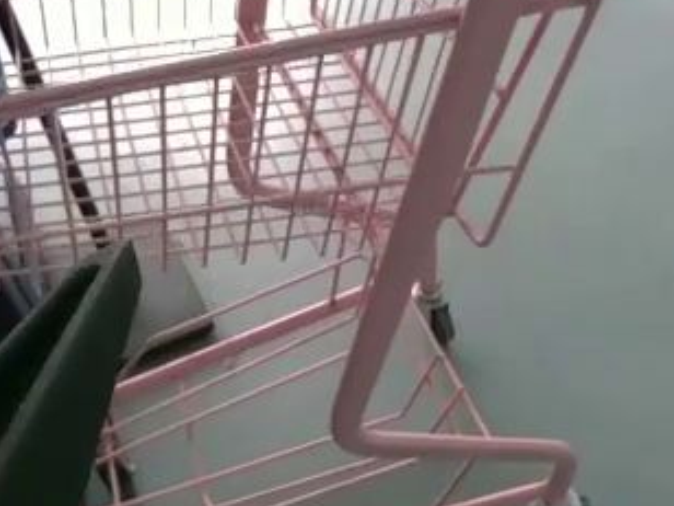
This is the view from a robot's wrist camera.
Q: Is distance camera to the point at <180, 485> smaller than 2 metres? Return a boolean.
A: True
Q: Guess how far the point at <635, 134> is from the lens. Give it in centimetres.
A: Roughly 153.5 centimetres from the viewpoint.
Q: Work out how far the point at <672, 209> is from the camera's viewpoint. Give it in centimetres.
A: Its depth is about 138.3 centimetres.
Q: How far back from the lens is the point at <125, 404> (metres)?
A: Somewhere near 1.066 metres.
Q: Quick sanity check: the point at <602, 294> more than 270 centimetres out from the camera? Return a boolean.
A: False
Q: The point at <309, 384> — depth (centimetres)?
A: Close to 111.6 centimetres.
